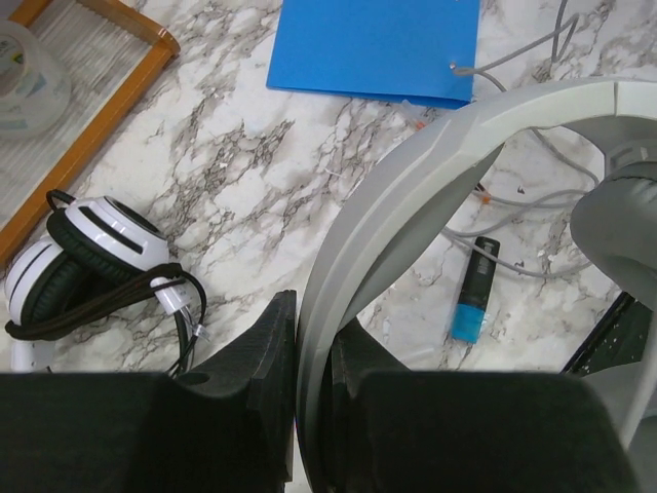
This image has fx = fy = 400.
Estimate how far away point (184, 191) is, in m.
0.436
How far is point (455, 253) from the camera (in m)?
0.414
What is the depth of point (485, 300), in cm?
38.8
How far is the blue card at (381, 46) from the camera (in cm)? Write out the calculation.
Physical span ~ 22.6 cm
Opposite edges: (276, 37), (474, 55)
Apparent span = sqrt((474 - 276)**2 + (55 - 37)**2) = 199 px
Depth = focal length * physical span / apparent span = 400 * 22.6 / 199 = 45.4 cm
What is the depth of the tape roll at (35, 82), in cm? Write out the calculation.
Physical span ~ 9.8 cm
Opposite edges: (35, 37), (35, 135)
Apparent span = 135 - 37 = 98 px
Depth = focal length * physical span / apparent span = 400 * 9.8 / 98 = 40.0 cm
